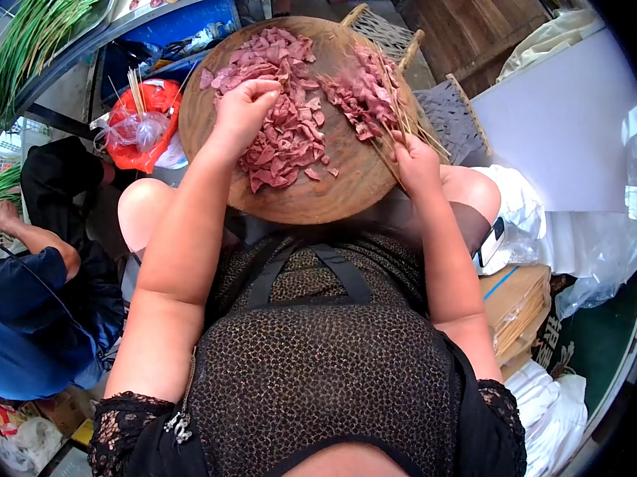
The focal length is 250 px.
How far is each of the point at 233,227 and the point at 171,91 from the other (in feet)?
1.541

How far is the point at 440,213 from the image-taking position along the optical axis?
30.8 cm

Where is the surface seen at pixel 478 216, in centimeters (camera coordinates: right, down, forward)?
(29.3, -3.7, 37.7)

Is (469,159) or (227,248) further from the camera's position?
(469,159)

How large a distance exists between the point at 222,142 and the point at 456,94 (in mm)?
681

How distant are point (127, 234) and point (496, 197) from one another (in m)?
0.631

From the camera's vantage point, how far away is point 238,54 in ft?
1.179

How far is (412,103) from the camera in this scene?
16.52 inches

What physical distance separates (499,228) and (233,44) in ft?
2.777

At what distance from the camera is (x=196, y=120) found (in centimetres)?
37.7

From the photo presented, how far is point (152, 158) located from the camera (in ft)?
1.517

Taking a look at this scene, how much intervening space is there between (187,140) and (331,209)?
0.298 metres

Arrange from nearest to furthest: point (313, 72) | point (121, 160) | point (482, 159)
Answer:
point (313, 72), point (121, 160), point (482, 159)

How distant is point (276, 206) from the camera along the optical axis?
416mm

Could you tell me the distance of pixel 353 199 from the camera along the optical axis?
1.397 feet

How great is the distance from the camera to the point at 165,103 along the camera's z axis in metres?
0.462

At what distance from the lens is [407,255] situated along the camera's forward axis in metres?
0.420

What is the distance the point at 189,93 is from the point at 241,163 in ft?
0.653

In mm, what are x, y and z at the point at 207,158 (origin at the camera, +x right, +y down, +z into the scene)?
(-126, -92, 249)

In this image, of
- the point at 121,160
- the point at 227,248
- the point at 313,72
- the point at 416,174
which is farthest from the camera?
the point at 121,160

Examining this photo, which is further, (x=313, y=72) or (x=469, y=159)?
(x=469, y=159)

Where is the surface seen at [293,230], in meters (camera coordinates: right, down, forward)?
(-0.050, -0.016, 0.486)

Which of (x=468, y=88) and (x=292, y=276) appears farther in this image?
(x=468, y=88)
